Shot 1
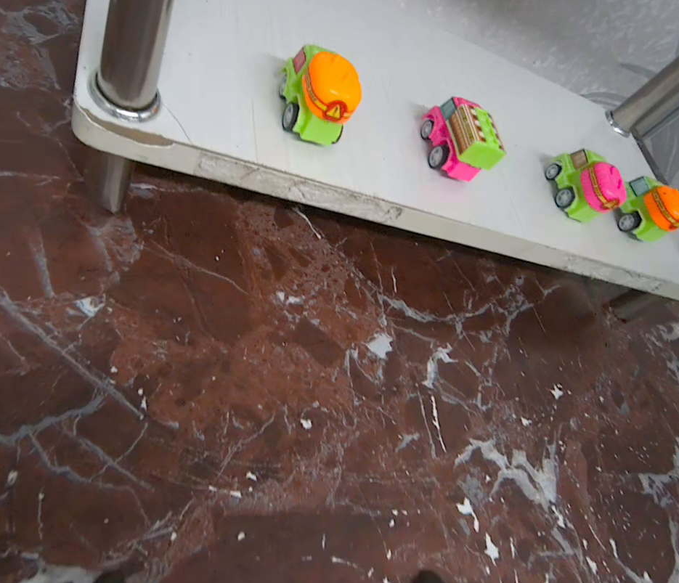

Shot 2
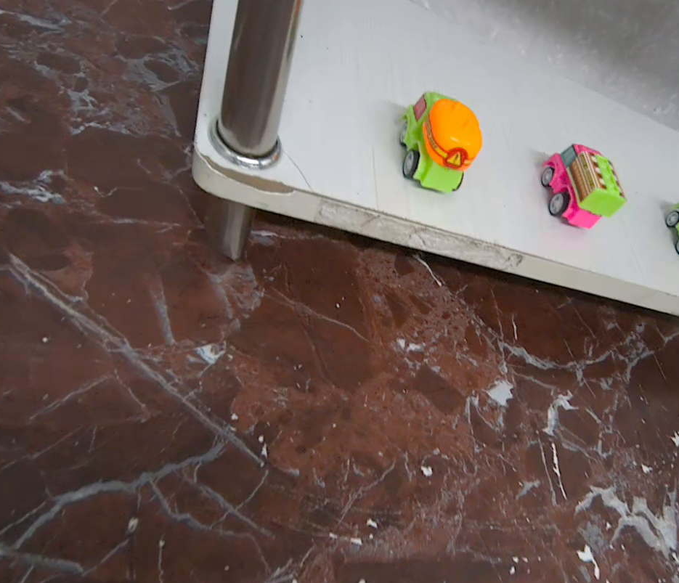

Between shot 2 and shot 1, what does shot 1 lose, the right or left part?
left
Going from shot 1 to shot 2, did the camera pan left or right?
left
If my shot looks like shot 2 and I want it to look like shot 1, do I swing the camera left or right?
right
